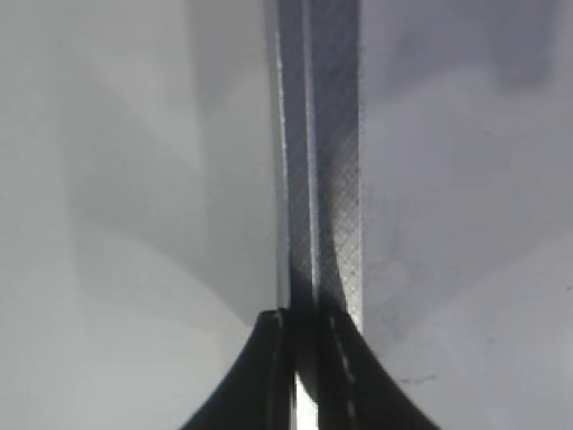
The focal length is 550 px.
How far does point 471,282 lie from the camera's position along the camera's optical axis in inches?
5.11

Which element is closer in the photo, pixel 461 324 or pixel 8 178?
pixel 8 178

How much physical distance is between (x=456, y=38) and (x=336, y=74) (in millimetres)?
27

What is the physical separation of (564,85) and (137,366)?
0.375 feet

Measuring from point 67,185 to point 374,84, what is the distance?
6.5 centimetres

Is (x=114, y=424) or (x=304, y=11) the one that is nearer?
(x=304, y=11)

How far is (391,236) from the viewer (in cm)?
12.2

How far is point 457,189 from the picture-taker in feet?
0.397

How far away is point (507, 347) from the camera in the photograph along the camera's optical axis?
5.40 inches

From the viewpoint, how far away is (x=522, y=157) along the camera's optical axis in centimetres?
12.3

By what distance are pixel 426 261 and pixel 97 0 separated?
0.087 meters

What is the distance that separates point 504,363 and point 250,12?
0.103 metres

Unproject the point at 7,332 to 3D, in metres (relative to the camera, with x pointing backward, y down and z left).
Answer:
(-0.121, 0.025, 0.060)

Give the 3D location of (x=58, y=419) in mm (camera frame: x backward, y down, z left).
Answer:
(-130, 47, 52)

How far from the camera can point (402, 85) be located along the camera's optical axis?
0.369 ft

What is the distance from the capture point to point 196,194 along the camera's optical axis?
117 millimetres

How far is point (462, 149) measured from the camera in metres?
0.119

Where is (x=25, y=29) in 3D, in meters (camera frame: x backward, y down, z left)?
(-0.103, -0.034, 0.048)

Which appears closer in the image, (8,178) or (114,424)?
(8,178)

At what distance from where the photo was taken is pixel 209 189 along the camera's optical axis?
0.117 m
